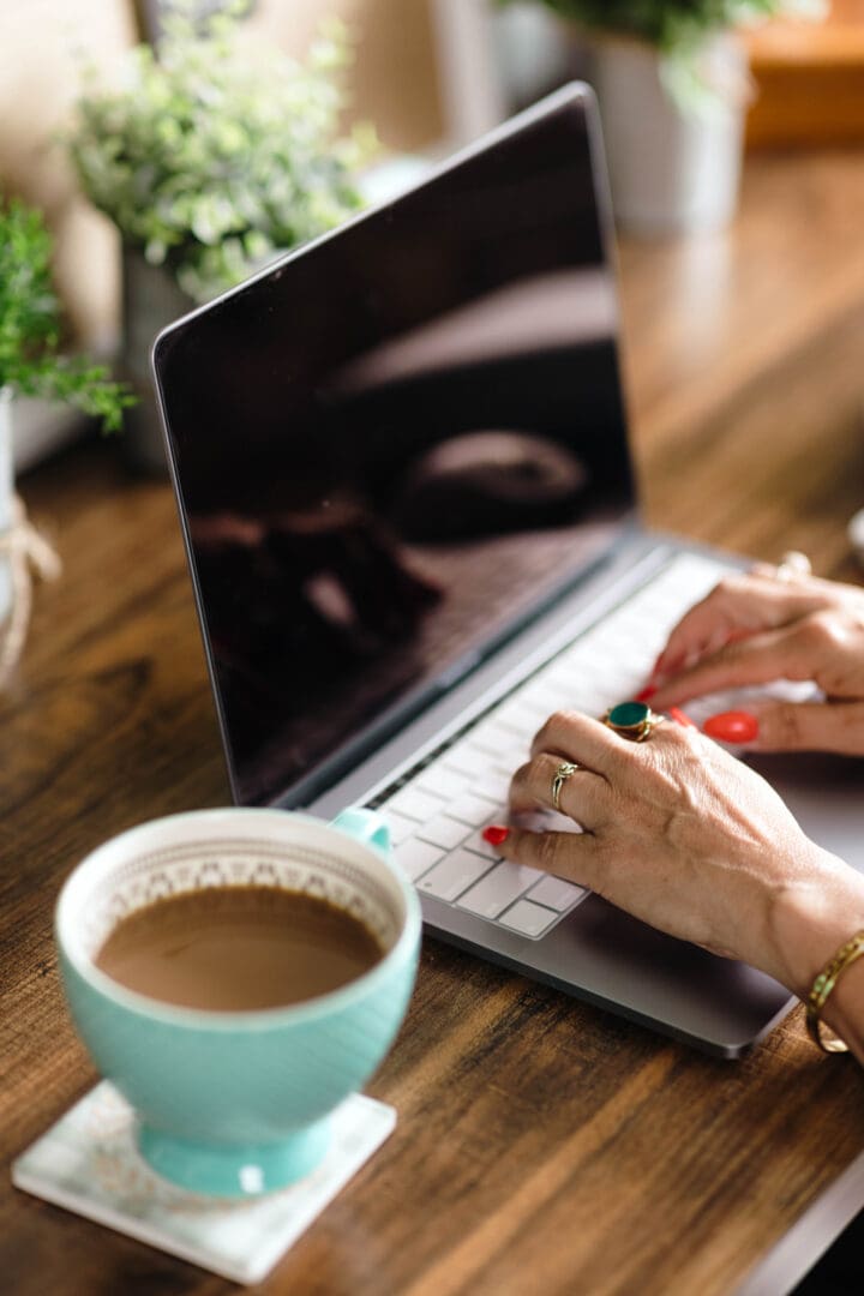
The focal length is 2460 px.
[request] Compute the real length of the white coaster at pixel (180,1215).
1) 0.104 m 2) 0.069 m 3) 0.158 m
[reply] 1
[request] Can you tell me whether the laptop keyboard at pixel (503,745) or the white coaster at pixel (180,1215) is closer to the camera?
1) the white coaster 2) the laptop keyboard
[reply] 1
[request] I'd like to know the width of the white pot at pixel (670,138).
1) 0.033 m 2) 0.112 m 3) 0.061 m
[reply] 2
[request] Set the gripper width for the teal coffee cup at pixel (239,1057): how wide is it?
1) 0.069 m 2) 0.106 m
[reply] 2
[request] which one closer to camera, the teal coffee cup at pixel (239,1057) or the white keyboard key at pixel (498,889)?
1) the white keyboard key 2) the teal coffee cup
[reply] 2
